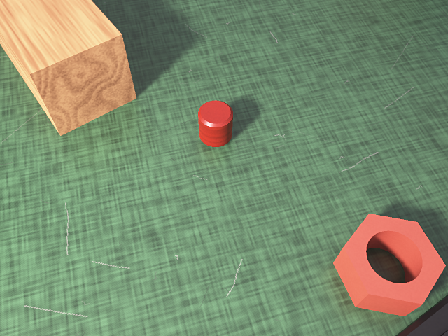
How much depth separates the nut @ [404, 250] from the surface at [98, 1]? 0.115 m
Range to the cylinder @ [215, 123]? 0.226 m
Depth reading at the surface at [167, 327]? 0.189 m
Is the surface at [415, 228] nearer the camera than the surface at [127, 38] is? yep
hey which is further back, the surface at [64, 124] or the surface at [83, 246] the surface at [64, 124]
Measure the nut @ [404, 250] to the cylinder @ [215, 123], straight line. 0.112 m
how far away is the surface at [98, 1] from the surface at [127, 38] 0.048 m
The surface at [407, 199] — depth? 0.227 m
